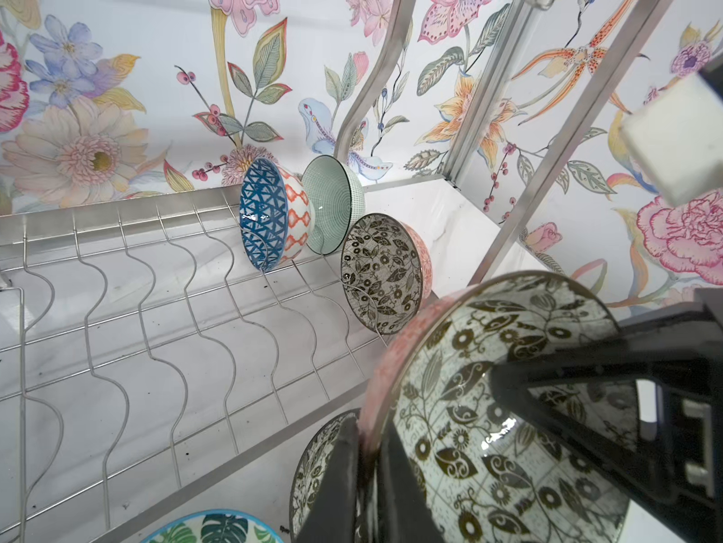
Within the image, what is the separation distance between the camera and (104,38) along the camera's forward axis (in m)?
0.308

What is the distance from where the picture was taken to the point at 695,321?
0.108 meters

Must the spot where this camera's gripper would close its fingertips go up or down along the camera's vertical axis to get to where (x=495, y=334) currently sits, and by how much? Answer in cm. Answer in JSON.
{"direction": "up", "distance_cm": 2.4}

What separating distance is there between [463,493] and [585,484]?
49 mm

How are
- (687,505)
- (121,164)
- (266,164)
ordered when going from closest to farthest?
(687,505), (266,164), (121,164)

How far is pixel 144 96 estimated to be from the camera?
35.5 centimetres

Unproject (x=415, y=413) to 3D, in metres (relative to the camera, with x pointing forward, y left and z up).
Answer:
(0.131, -0.023, -0.057)

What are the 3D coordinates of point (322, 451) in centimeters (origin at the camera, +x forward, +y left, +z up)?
(23.1, 2.9, -12.5)

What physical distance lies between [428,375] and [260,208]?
1.046 feet

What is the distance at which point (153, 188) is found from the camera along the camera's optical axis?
420 mm

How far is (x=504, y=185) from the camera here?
2.127 ft

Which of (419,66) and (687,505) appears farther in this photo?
(419,66)

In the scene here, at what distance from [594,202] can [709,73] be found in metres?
0.543

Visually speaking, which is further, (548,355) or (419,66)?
(419,66)

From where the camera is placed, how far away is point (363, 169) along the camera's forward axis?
2.010ft

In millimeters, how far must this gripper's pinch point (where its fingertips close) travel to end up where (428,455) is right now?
52

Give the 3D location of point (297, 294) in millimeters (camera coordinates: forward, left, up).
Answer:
(373, 77, -26)

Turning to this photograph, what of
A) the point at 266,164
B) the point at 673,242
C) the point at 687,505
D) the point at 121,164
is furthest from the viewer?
the point at 673,242

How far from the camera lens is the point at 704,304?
112mm

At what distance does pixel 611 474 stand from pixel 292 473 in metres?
0.230

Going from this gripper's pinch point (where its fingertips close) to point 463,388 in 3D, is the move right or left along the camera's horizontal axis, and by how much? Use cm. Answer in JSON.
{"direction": "right", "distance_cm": 4.5}

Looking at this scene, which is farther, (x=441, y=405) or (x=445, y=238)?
(x=445, y=238)

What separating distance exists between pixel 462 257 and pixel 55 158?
1.791 feet

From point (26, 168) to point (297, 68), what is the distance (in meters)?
0.331

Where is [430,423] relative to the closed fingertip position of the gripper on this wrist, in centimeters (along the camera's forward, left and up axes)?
(3.9, -2.9, -1.4)

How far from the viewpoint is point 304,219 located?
32.0 centimetres

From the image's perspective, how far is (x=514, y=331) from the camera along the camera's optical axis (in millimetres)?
127
